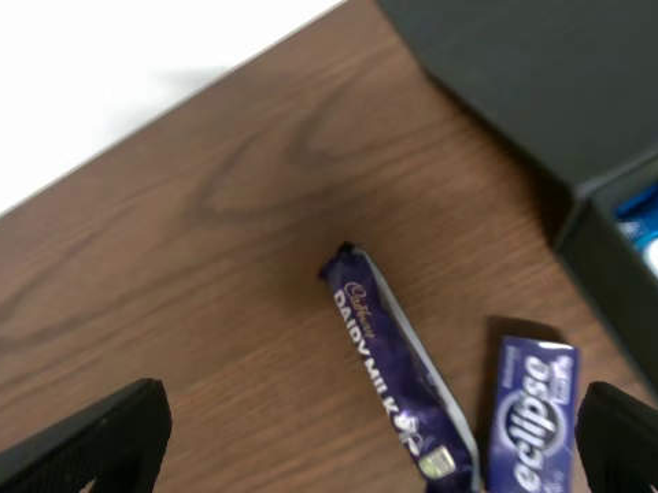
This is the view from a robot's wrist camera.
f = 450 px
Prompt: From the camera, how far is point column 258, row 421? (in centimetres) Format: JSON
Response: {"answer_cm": 27.2}

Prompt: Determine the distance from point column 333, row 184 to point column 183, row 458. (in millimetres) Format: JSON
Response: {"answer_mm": 197}

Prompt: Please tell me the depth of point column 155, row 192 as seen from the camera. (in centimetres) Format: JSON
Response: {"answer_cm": 34.9}

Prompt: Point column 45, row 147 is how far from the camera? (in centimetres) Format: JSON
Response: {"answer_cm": 38.6}

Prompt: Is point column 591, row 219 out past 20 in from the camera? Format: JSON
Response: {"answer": false}

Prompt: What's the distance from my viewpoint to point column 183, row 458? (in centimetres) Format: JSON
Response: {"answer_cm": 28.0}

